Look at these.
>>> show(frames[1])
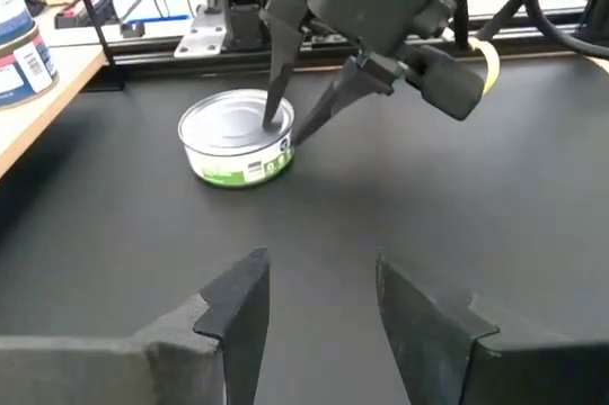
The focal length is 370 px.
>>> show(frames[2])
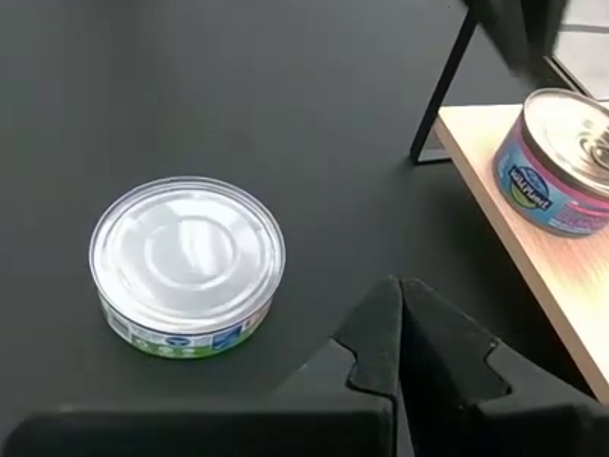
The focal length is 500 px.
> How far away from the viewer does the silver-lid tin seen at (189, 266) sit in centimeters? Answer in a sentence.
I'd say 21.9 centimetres.
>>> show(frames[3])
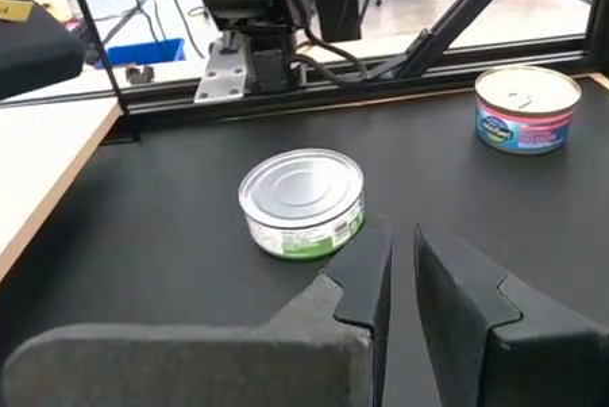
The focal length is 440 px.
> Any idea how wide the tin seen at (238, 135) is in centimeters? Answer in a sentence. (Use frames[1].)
That'd be about 8.0 centimetres.
